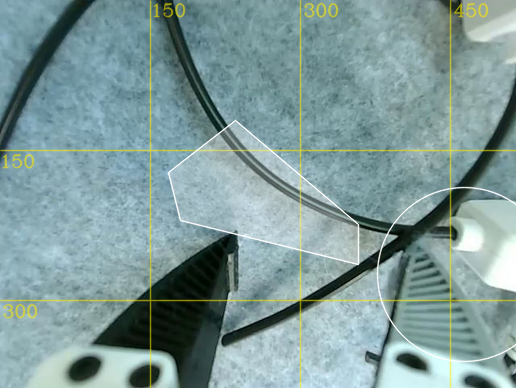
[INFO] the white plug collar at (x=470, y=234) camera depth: 4.4 inches.
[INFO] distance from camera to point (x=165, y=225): 4.8 inches.
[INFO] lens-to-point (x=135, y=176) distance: 4.6 inches.
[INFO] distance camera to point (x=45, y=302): 5.0 inches.
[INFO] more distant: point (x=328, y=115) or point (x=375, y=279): Point (x=375, y=279).
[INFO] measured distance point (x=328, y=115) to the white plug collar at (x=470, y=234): 2.2 inches.
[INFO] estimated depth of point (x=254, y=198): 4.8 inches.
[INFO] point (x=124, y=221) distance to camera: 4.7 inches.
